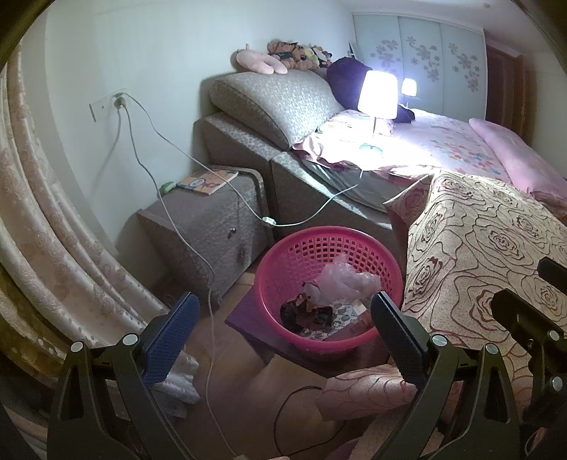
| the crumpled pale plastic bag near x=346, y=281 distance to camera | 33 centimeters |
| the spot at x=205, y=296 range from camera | 88 centimeters |
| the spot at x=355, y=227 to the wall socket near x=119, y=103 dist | 110 centimeters |
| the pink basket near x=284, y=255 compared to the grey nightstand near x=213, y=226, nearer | The pink basket |
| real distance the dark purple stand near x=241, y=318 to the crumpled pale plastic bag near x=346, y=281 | 25 centimeters |
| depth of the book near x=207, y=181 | 88 centimeters |
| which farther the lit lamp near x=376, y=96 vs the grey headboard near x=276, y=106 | The grey headboard |
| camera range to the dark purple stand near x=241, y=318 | 45 centimeters |
